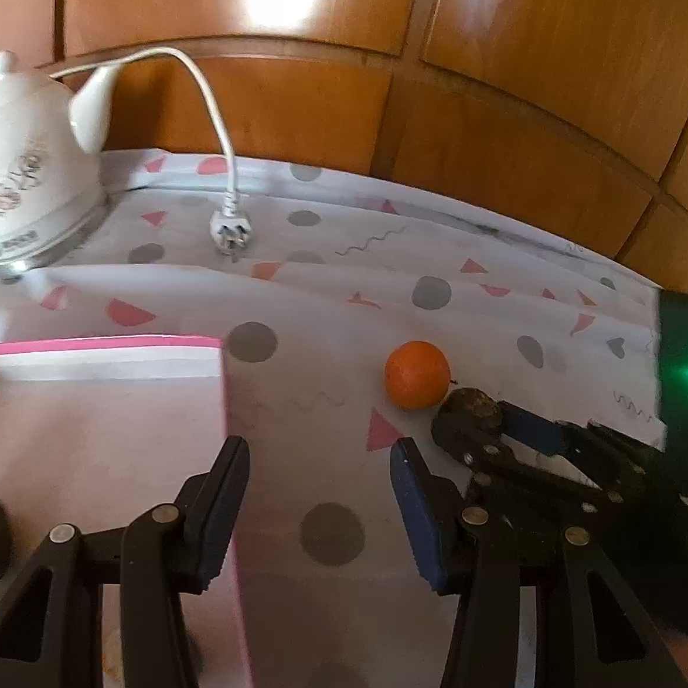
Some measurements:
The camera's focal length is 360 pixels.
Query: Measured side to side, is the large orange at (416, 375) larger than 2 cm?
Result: yes
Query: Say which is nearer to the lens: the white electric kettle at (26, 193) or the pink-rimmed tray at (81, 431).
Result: pink-rimmed tray
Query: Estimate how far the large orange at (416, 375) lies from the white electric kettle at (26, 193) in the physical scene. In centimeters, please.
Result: 30.7
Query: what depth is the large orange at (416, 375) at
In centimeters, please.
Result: 18.4
